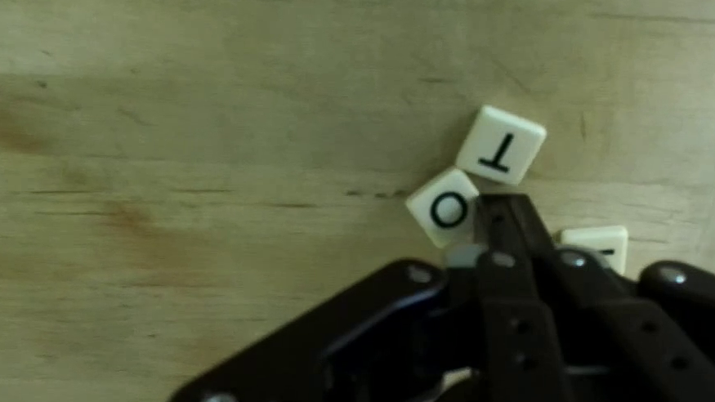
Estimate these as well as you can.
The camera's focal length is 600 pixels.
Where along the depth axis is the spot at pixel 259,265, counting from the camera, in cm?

19.0

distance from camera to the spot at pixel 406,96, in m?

0.156

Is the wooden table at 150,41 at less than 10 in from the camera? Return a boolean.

true

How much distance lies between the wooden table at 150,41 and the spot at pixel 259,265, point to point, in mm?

74

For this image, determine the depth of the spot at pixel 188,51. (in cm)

15.3

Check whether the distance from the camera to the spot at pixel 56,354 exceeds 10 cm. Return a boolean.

true

